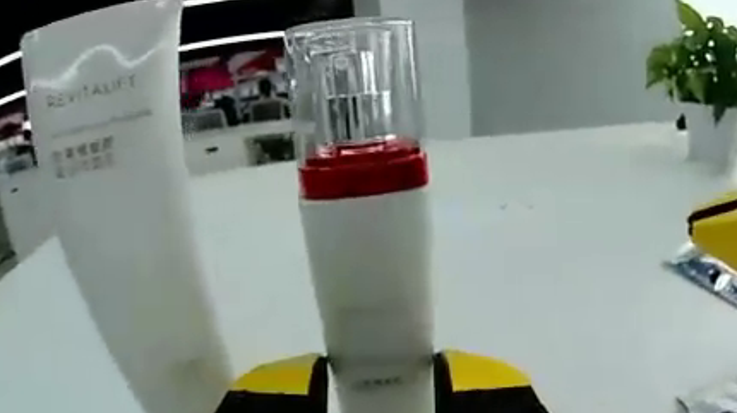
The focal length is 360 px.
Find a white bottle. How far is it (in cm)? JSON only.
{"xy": [355, 83], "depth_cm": 8.4}
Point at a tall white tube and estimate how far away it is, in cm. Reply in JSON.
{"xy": [100, 65], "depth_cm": 8.3}
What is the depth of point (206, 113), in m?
3.862
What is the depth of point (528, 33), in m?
2.893
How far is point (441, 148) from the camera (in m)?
0.898
